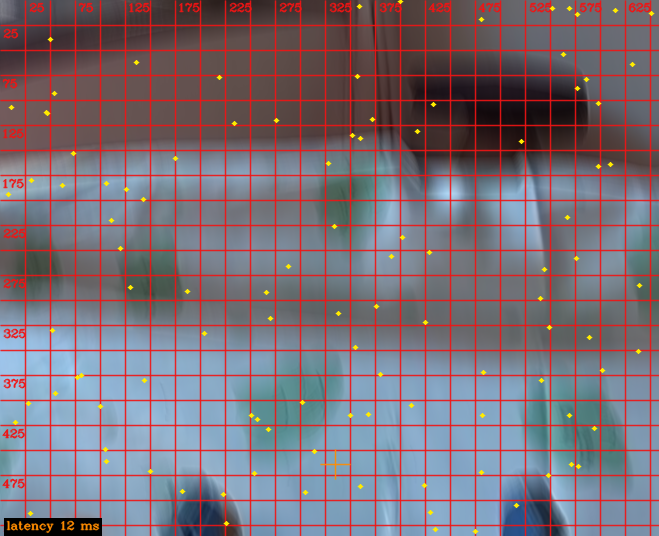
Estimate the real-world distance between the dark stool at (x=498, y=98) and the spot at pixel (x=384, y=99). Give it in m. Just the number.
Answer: 0.58
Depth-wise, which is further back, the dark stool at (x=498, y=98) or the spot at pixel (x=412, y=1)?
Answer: spot at pixel (x=412, y=1)
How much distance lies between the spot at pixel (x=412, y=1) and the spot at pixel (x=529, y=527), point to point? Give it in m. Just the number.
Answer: 2.52
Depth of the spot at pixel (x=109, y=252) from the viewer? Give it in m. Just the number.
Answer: 0.35
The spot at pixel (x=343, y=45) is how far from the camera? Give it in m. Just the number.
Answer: 2.28
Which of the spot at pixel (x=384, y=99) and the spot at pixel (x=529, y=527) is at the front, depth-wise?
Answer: spot at pixel (x=529, y=527)
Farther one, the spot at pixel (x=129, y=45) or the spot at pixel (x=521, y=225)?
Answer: spot at pixel (x=129, y=45)
